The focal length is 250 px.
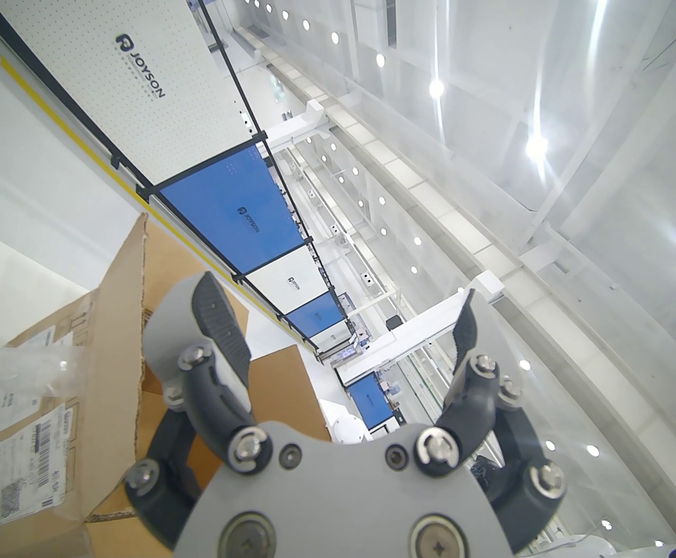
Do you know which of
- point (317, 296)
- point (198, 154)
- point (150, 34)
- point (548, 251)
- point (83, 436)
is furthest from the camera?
point (548, 251)

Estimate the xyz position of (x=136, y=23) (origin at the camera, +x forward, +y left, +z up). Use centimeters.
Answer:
(133.6, 126.1, 153.8)

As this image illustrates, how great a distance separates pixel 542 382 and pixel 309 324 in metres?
6.725

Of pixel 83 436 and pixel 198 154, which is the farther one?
pixel 198 154

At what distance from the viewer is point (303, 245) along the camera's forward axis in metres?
3.487

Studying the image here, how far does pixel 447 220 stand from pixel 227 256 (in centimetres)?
706.6

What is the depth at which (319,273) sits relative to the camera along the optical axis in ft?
13.445

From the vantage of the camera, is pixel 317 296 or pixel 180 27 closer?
pixel 180 27

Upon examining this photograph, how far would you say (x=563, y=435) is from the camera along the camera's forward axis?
20.348ft

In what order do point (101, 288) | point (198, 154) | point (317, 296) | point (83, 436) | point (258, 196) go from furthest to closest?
1. point (317, 296)
2. point (258, 196)
3. point (198, 154)
4. point (101, 288)
5. point (83, 436)

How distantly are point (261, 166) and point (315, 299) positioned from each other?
2716 mm

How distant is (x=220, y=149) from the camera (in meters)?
2.124

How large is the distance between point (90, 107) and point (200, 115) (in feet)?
2.276

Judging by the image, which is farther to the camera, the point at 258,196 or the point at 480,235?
the point at 480,235

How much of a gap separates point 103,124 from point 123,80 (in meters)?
0.345

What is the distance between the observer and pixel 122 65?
145.3 centimetres

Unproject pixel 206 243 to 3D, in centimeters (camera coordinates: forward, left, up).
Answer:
(278.8, 155.0, 40.1)

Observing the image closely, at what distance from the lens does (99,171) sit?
1.654 metres

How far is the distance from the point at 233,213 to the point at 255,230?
1.177ft

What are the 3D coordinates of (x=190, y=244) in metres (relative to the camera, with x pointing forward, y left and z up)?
(2.542, 1.588, 0.350)

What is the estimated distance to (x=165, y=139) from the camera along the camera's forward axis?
1.882 m

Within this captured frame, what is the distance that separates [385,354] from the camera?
7472 millimetres

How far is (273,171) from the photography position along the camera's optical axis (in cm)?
250.4
